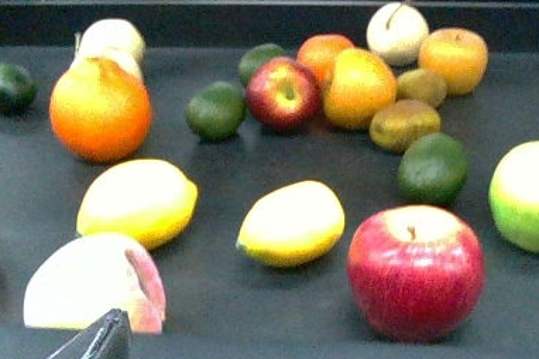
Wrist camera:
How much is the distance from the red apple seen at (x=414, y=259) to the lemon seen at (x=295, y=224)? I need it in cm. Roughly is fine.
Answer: The distance is about 11 cm.
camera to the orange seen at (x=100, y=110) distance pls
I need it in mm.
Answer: 541 mm from the camera.
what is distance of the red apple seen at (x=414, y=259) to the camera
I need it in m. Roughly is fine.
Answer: The red apple seen at (x=414, y=259) sits about 0.32 m away.
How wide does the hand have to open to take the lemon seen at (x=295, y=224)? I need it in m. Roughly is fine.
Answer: Close to 0.06 m.
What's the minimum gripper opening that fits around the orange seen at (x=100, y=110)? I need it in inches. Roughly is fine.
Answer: Around 4 in across.
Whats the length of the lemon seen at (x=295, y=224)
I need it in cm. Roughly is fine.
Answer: Maybe 8 cm.
